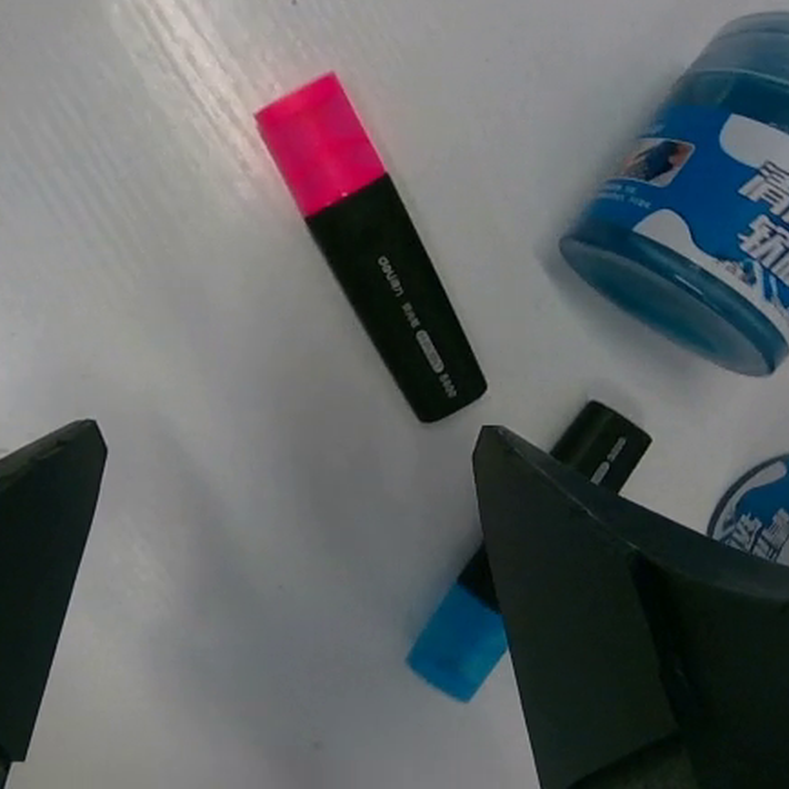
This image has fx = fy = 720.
To line up with the blue-ended marker at (x=460, y=648), the gripper must shift right.
